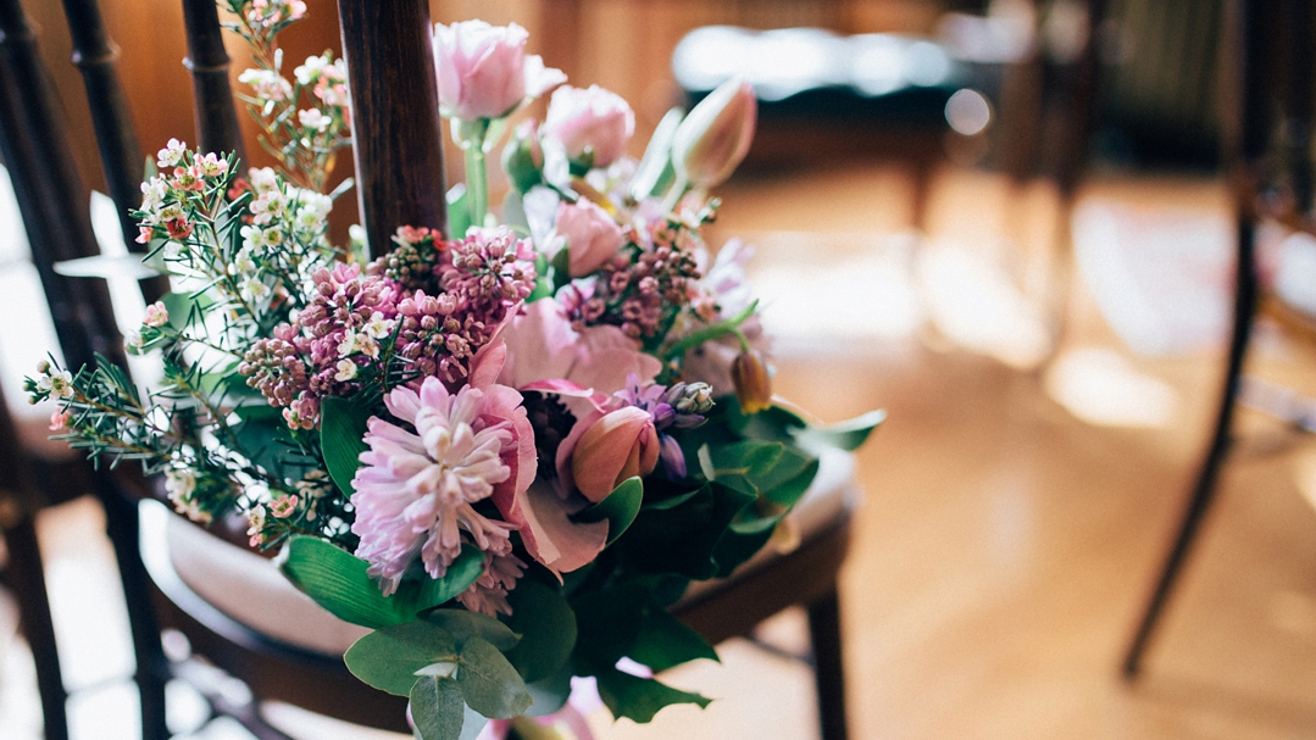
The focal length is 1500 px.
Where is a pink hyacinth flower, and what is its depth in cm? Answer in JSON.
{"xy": [428, 482], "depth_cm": 59.2}
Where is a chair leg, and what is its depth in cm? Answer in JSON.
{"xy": [1211, 451], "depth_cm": 137.2}
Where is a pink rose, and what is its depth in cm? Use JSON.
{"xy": [487, 70], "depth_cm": 70.4}
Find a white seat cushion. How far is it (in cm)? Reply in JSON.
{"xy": [326, 633], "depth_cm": 78.5}
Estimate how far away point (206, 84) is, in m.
0.739
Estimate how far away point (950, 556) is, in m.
1.701
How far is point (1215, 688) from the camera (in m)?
1.445
